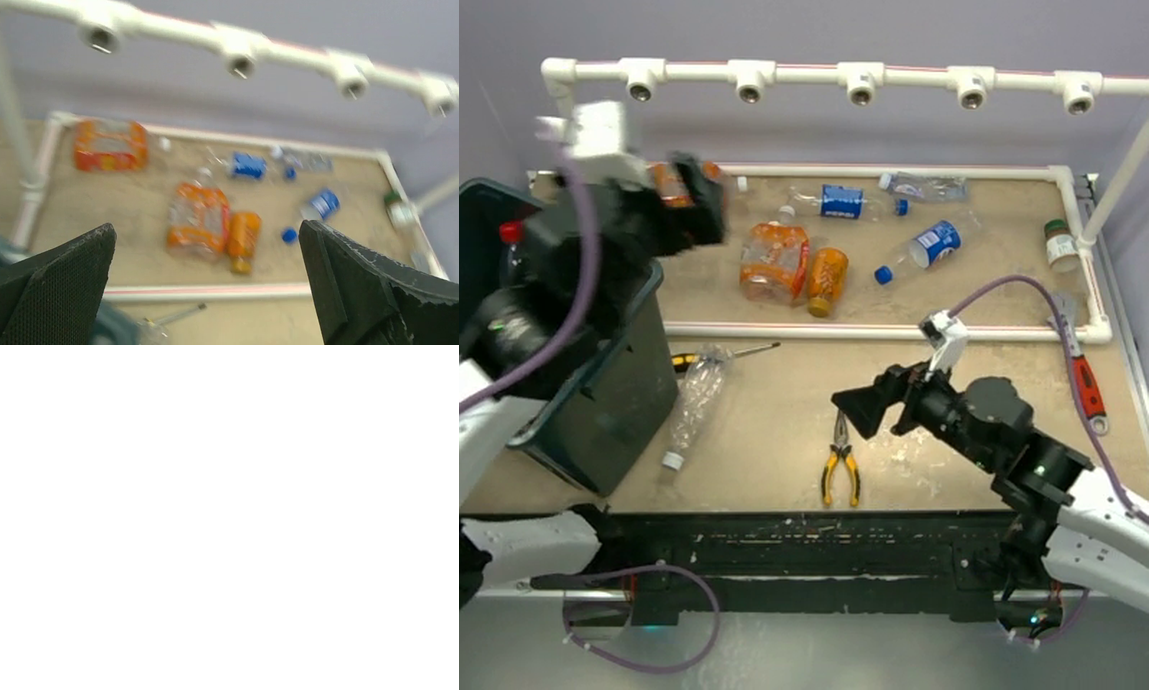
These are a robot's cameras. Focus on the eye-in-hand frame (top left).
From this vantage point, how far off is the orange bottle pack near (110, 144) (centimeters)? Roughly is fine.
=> 62 centimeters.
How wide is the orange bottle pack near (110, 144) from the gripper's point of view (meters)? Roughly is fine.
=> 0.14 meters.
